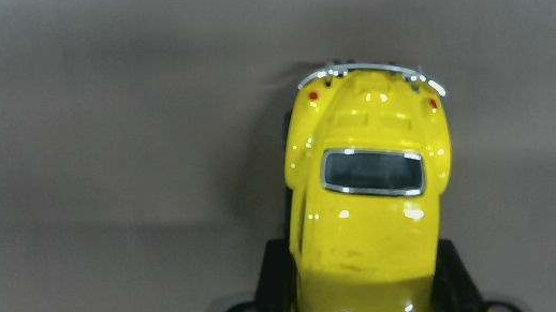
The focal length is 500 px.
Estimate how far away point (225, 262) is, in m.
0.17
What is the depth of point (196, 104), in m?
0.15
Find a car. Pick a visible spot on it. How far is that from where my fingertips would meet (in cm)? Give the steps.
Where the fingertips would meet: pixel (356, 269), depth ≈ 16.0 cm
Car: pixel (369, 146), depth ≈ 13.1 cm
Ahead = object depth - fingertip depth = 13.1 - 16.0 = -2.9 cm
Right of the fingertips ≈ 0.1 cm
Down from the fingertips ≈ -4.3 cm
Total distance = sqrt(ahead^2 + right^2 + down^2) = sqrt((-2.9)^2 + 0.1^2 + (-4.3)^2) = 5.2 cm
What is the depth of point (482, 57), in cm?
15.3
